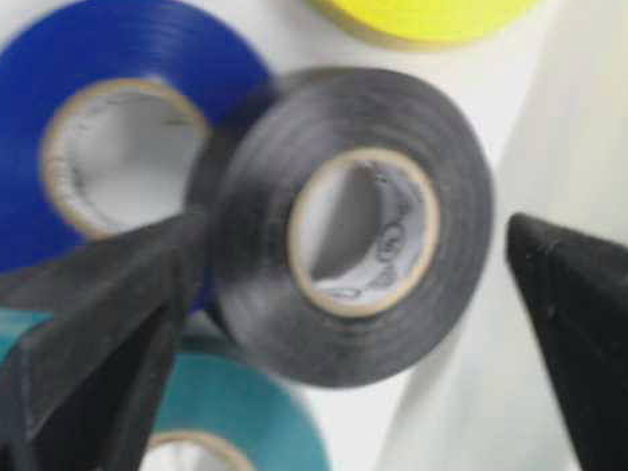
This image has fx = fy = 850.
In this picture, how far from the camera is point <152, 108>? Roughly is fine. Depth: 21 centimetres.
What's the distance from my viewpoint to point <525, 87>? Roughly is fine. About 22 centimetres from the camera.
Point <316, 82> vs point <616, 42>: is the first one farther from the camera? Answer yes or no. no
Which of these two is further from the camera: point <605, 263>, point <278, 354>? That would be point <278, 354>.
If I drew a straight line from point <616, 42> to point <152, 108>, how long would it be? Roughly is fine. It's about 12 centimetres.
Please determine how far apart point <525, 87> and point <278, 354> are. Roughly is fine. Around 9 centimetres.
